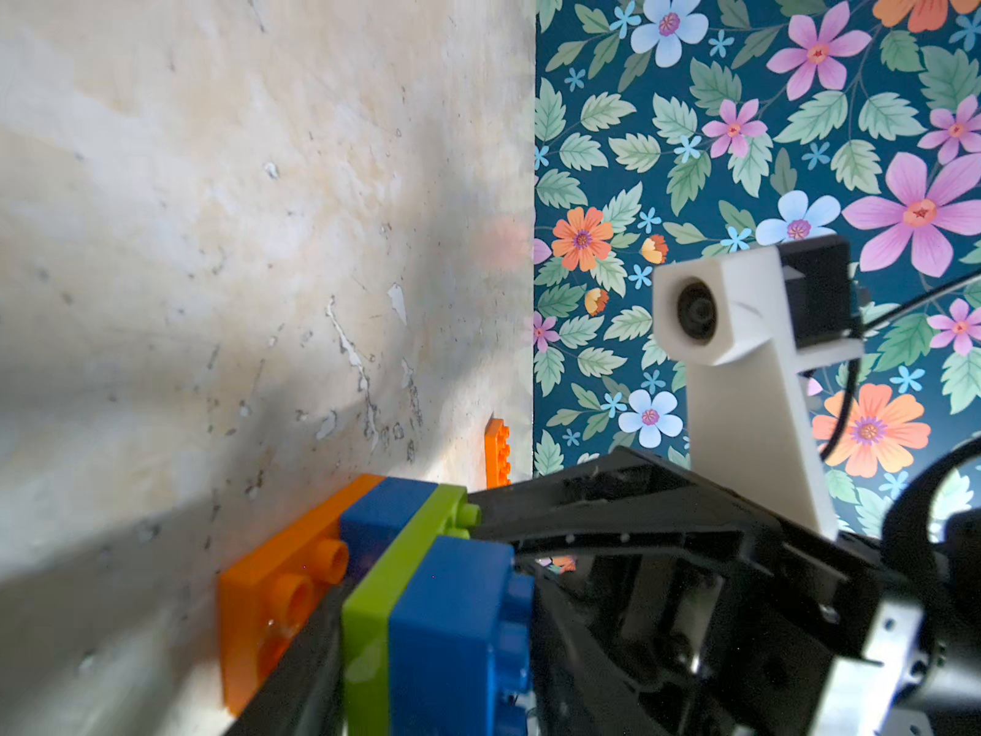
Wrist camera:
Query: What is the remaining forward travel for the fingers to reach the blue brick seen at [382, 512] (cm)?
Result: 2.6 cm
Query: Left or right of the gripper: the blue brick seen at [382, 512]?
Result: left
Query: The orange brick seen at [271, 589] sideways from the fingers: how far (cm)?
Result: 3.9 cm to the left
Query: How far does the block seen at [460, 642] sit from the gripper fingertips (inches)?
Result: 1.0 in
